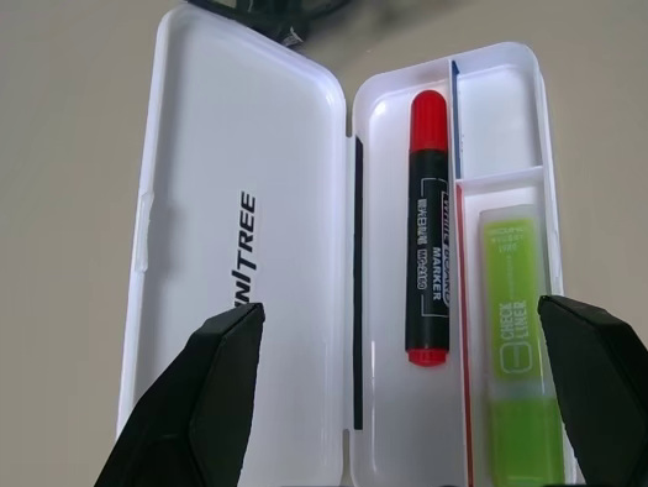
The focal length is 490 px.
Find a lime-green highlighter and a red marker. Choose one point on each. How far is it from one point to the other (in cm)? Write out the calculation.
Lime-green highlighter: at (516, 360), depth ≈ 18.4 cm
Red marker: at (428, 266), depth ≈ 20.2 cm
Offset in the image plane ≈ 4.8 cm
Depth offset = 20.2 − 18.4 = 1.8 cm
Straight-line distance = √(offset in the image plane² + depth offset²) = √(4.8² + 1.8²) = 5.1 cm
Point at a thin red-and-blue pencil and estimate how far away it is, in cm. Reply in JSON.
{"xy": [465, 372], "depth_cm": 19.5}
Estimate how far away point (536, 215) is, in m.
0.198
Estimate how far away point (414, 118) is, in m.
0.224
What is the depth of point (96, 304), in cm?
28.8
